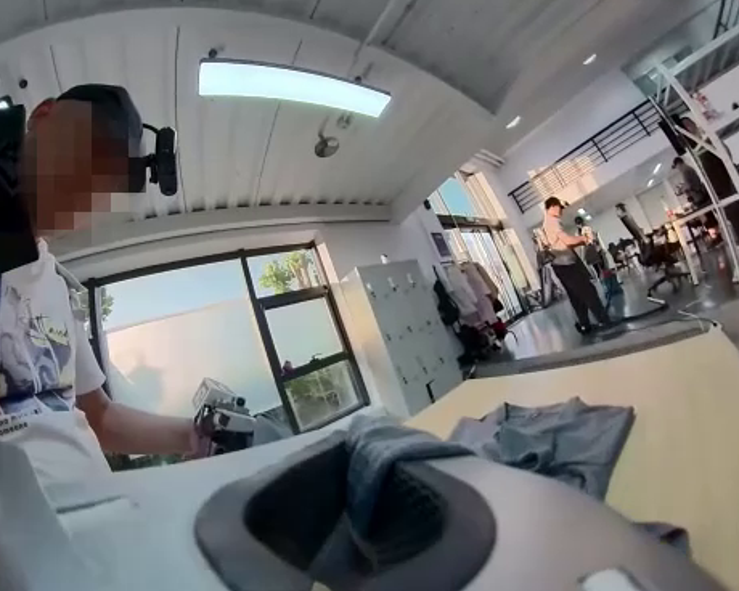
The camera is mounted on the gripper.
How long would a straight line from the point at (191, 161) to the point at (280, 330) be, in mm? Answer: 1852 millimeters.
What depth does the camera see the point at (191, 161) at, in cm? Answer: 155.5 centimeters.
